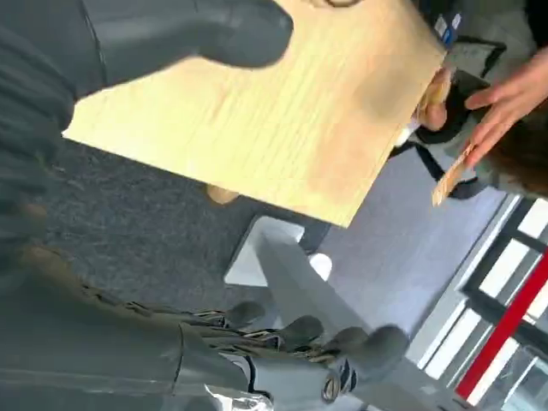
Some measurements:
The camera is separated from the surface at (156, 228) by 56.3 inches.
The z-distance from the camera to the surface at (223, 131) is 15.8 inches.
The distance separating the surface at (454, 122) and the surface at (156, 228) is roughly 43.5 inches.
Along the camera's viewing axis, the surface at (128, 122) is 13.6 inches out.
